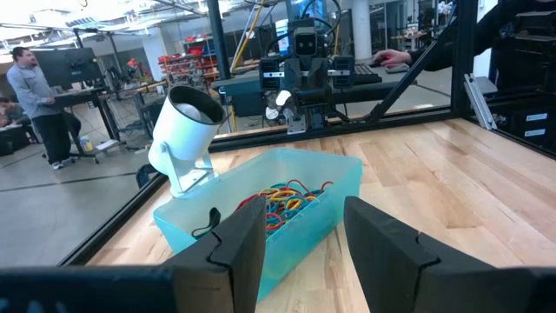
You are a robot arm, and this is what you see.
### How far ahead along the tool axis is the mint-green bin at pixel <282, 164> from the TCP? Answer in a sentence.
The approach depth from the fingertips to the mint-green bin at pixel <282, 164> is about 37.2 cm.

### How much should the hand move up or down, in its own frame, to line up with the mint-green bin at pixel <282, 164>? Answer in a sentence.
For the arm to point straight at the mint-green bin at pixel <282, 164>, its up/down shift in the gripper's frame is 12.5 cm down.

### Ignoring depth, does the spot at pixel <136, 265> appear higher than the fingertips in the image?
No.

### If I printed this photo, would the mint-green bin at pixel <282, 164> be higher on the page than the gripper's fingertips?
Yes.

